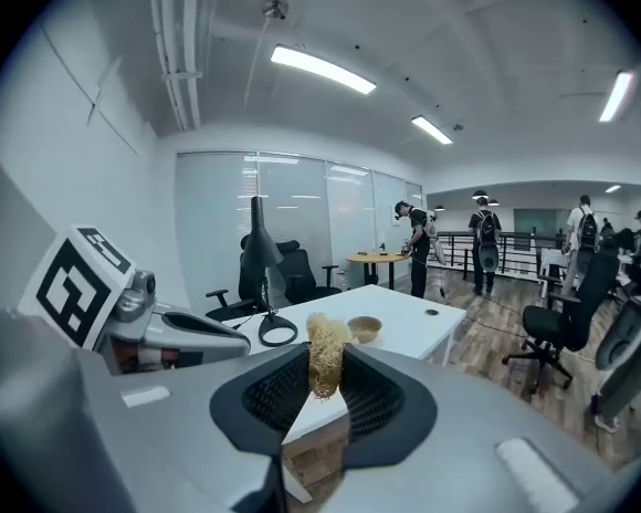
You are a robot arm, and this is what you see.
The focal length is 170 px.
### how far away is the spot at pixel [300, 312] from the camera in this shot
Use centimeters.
~74.9 centimeters.

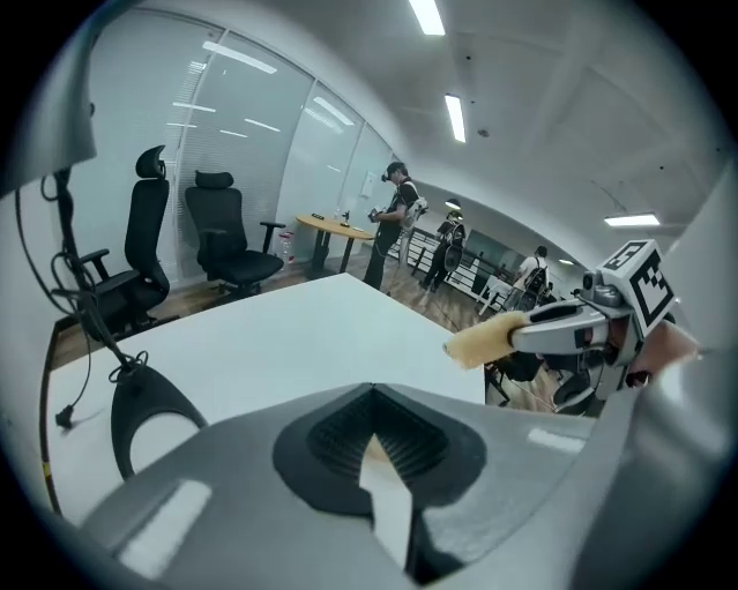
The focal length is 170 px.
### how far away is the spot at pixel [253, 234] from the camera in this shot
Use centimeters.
~165.7 centimeters.

